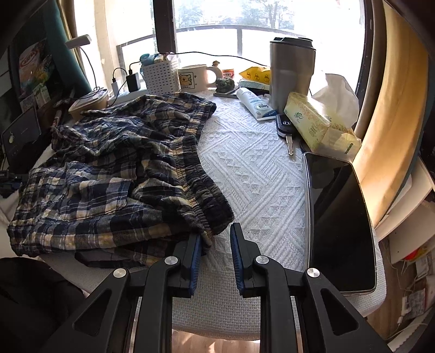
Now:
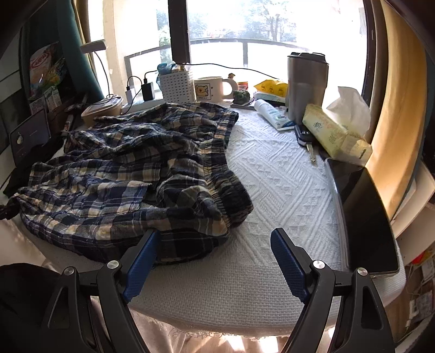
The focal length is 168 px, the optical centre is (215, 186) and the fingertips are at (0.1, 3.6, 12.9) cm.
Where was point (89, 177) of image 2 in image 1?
[69, 175]
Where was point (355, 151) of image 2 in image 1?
[340, 145]
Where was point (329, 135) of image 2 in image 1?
[310, 127]
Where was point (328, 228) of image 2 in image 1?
[296, 233]
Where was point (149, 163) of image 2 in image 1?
[125, 163]
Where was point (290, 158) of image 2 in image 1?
[265, 151]
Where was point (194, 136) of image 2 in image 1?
[166, 130]
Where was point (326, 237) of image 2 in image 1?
[292, 243]
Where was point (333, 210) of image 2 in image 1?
[305, 212]
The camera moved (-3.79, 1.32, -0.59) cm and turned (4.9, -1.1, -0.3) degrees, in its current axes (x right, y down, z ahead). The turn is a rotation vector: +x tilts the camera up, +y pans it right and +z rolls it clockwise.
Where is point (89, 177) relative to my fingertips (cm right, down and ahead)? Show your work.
Match in image 1: (69, 175)
Lens distortion: too large to triangulate
Depth by eye ~ 20.3 cm
Right of the camera ~ -19.4 cm
Down from the camera ~ -1.4 cm
Offset = (right, down, depth) - fingertips = (-19.4, -1.4, 20.3) - (0.1, 3.6, 12.9) = (-19.5, -5.0, 7.4) cm
Between the fingers? no
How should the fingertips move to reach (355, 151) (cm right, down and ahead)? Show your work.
Match in image 1: (340, 145)
Lens distortion: too large to triangulate
Depth by eye ~ 18.0 cm
Right of the camera ~ 20.8 cm
Down from the camera ~ -5.2 cm
Offset = (right, down, depth) - fingertips = (20.8, -5.2, 18.0) - (0.1, 3.6, 12.9) = (20.7, -8.8, 5.1) cm
Between the fingers? no
